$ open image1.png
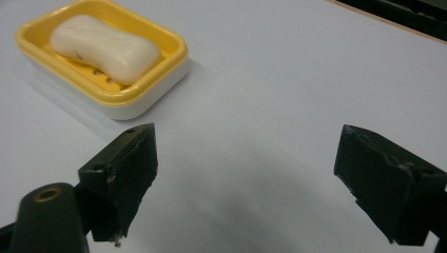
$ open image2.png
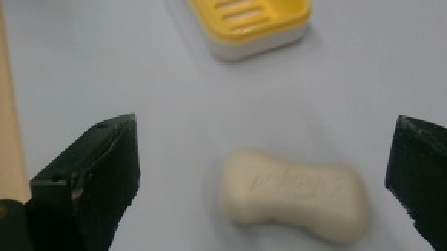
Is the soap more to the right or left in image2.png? Right
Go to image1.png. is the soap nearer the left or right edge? Left
